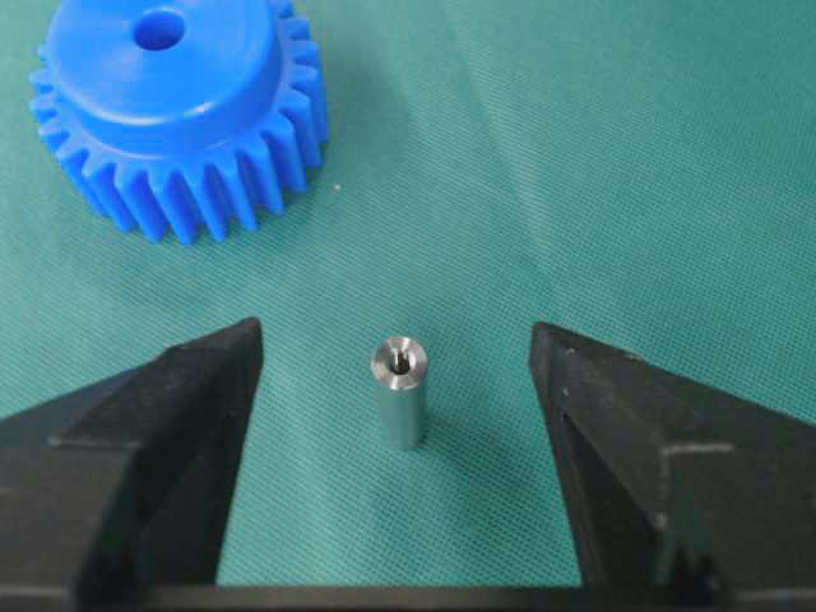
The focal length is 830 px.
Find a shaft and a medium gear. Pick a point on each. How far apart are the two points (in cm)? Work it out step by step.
Shaft: at (400, 389), depth ≈ 16.9 cm
Medium gear: at (179, 114), depth ≈ 20.2 cm
Offset across the image ≈ 8.4 cm
Depth offset = 20.2 - 16.9 = 3.3 cm
Total distance = √(offset across the image² + depth offset²) = √(8.4² + 3.3²) = 9.0 cm
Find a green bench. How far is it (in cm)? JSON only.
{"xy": [613, 166], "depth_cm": 24.6}
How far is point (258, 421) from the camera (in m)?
0.21
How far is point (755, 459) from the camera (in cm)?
9.4
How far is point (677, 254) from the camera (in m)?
0.23
